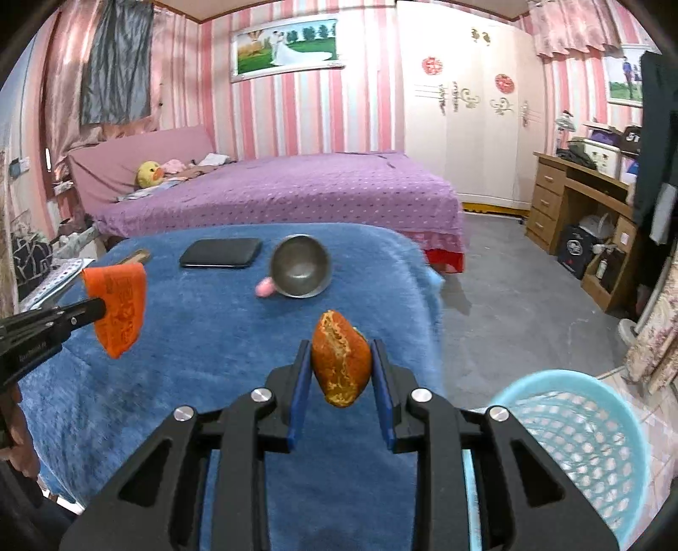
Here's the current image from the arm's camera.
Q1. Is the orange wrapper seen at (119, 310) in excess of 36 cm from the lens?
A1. no

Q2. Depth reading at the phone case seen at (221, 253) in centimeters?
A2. Somewhere near 42.6 cm.

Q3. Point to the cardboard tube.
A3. I can't tell, because I don't see any cardboard tube.

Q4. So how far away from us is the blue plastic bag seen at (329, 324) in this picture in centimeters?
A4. I can't tell, because I don't see any blue plastic bag.

